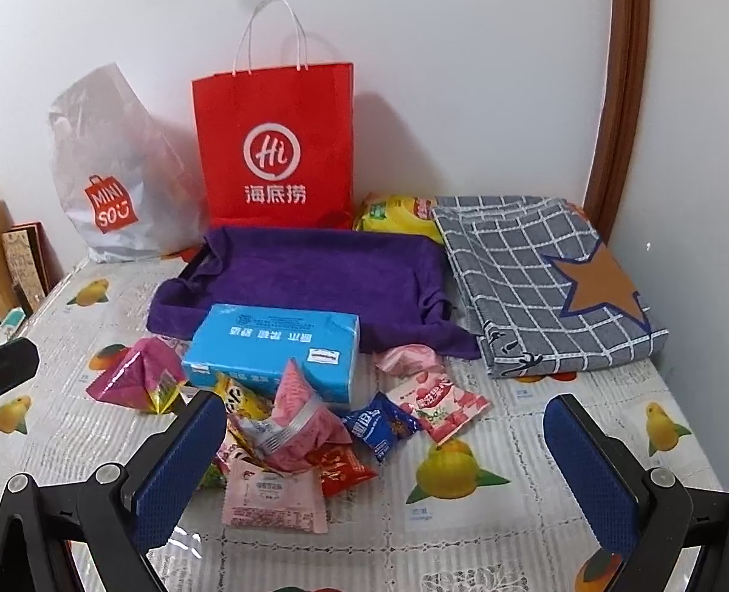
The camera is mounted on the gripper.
1. Estimate depth: the spot at pixel (502, 391).
35.2 cm.
2. Measure how far the spot at pixel (502, 391) and the spot at pixel (163, 120) are from each other.
68.9 cm.
3. Does the spot at pixel (485, 101) or the spot at pixel (224, 495) sit farther from the camera?
The spot at pixel (485, 101).
4. Is the spot at pixel (311, 136) set back farther from the camera than the spot at pixel (319, 512)? (Y/N)
Y.
5. Measure how far the spot at pixel (311, 136) and the spot at pixel (485, 101) are from each other.
30.9 cm.
6. For my depth test, please say which of the spot at pixel (163, 120) and the spot at pixel (110, 309) is the farther object.
The spot at pixel (163, 120).
